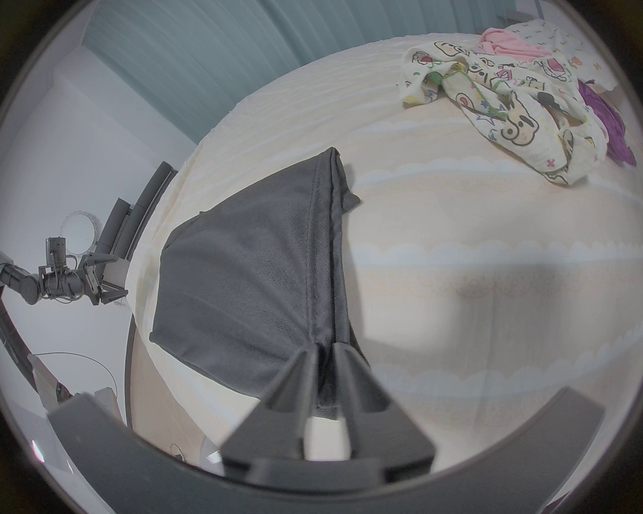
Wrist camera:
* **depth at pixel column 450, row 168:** 11.1cm
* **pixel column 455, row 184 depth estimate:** 10.6cm
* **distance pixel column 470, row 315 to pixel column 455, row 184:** 9.4cm
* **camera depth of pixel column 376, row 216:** 12.7cm
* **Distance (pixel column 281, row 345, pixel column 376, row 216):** 13.0cm
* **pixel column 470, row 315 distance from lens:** 7.7cm
